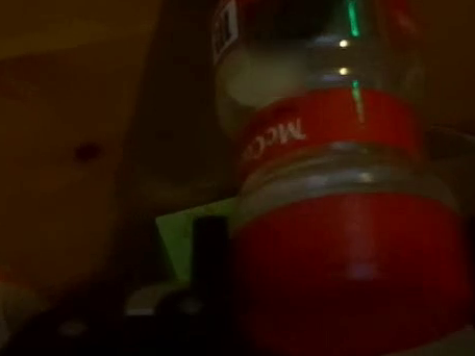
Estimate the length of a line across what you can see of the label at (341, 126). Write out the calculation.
True size ≈ 3.9 cm
Edge pixels: (241, 137), (415, 118)
Size in the image = √((415 - 241)² + (137 - 118)²) = 175 px
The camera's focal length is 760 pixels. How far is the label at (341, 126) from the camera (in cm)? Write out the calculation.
Distance = focal length · true size / size in the image = 760 · 3.9 / 175 = 16.9 cm
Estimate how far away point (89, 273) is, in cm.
34.3
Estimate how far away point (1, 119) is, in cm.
27.6
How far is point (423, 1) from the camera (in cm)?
29.6
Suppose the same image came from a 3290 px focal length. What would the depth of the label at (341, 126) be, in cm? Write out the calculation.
Distance = focal length · true size / size in the image = 3290 · 3.9 / 175 = 73.3 cm
